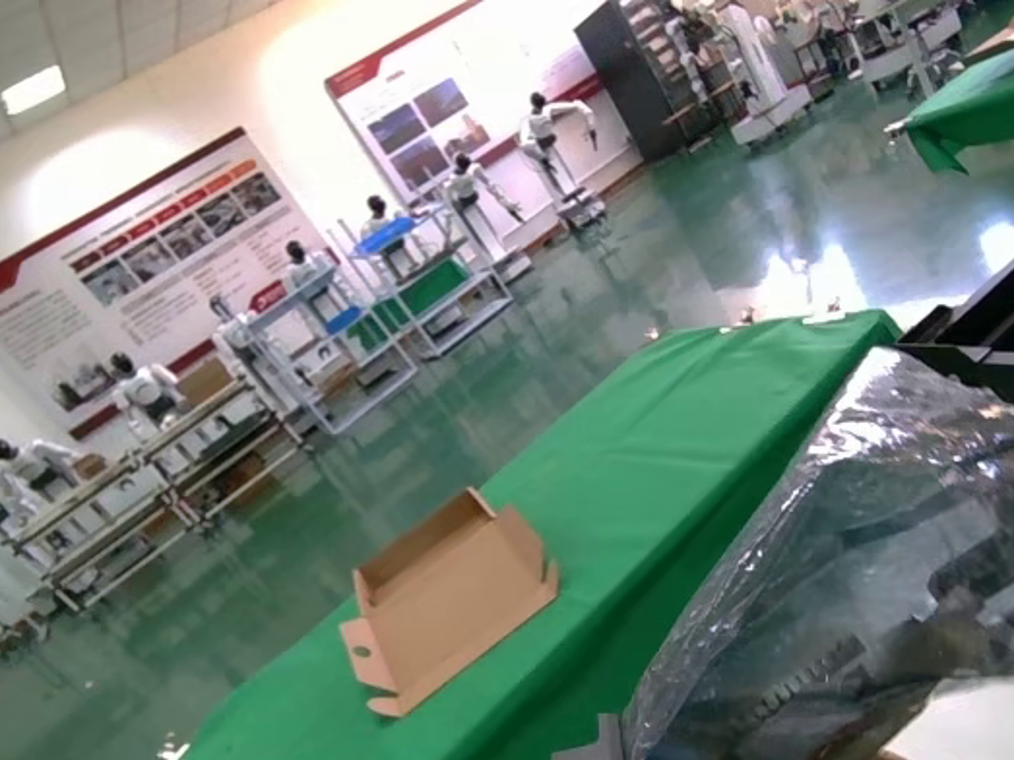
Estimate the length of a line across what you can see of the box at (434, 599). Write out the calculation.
True span ≈ 29.1 cm
Edge pixels: (353, 663), (527, 528)
Apparent span = √((527 - 353)² + (663 - 528)²) = 220 px
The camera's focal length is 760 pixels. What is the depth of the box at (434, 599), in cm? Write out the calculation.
Distance from the camera = focal length × true span / apparent span = 760 × 29.1 / 220 = 100.5 cm
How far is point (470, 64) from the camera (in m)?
8.362
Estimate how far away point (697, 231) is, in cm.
575.8
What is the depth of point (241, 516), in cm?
621.1
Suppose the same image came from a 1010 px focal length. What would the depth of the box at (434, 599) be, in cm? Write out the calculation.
Distance from the camera = focal length × true span / apparent span = 1010 × 29.1 / 220 = 133.6 cm
